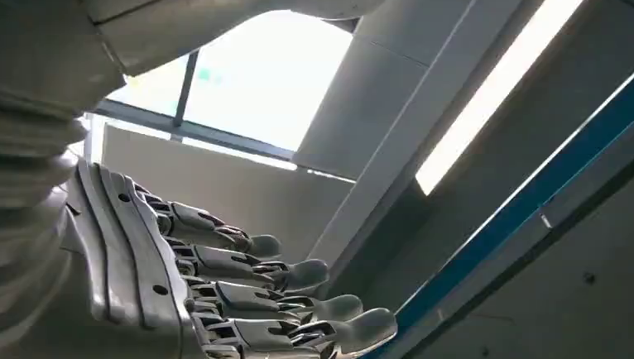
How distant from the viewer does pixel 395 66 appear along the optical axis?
3011mm

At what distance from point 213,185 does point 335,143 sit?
1.34 meters

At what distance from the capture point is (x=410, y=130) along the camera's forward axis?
3.45 m

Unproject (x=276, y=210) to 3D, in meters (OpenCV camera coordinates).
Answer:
(-0.465, 0.353, 4.074)

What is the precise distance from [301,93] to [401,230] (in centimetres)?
193.4

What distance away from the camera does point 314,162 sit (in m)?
3.68

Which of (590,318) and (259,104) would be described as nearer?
(590,318)

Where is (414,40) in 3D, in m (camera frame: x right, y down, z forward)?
(0.779, -1.112, 2.870)

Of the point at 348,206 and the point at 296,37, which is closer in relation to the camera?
the point at 296,37

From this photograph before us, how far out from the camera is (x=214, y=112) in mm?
3375

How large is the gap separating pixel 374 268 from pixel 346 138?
190.0cm

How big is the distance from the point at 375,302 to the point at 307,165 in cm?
209.8

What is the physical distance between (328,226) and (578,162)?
9.934 feet

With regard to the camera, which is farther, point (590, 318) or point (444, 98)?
point (444, 98)

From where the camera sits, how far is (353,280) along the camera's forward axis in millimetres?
4694

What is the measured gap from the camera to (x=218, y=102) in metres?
3.31

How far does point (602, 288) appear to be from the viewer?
218.2 cm

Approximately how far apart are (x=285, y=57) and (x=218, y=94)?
70.2 centimetres

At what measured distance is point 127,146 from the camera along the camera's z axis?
3292 mm

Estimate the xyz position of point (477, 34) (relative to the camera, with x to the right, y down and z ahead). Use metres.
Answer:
(1.267, -1.145, 2.811)

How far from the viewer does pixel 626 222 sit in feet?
6.89
